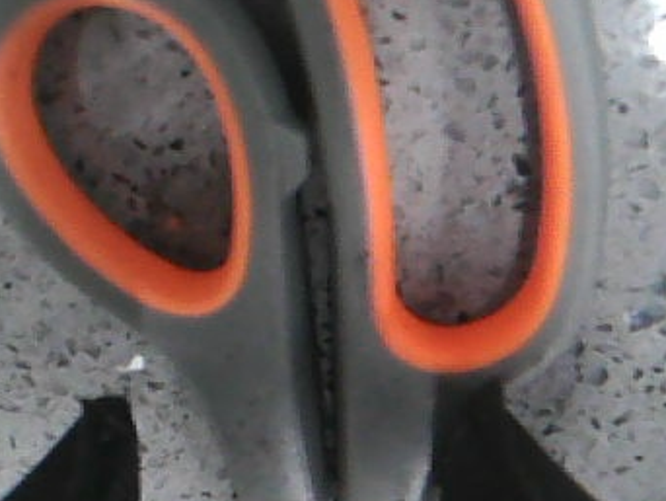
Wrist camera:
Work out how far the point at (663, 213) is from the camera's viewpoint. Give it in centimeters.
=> Around 12.7 centimetres.
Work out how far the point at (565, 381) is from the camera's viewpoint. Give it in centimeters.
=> Around 13.8 centimetres.
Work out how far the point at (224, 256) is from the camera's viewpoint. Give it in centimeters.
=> Around 13.3 centimetres.
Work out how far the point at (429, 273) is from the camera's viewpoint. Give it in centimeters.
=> Around 13.3 centimetres.
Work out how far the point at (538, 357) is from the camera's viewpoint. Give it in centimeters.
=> Around 12.7 centimetres.
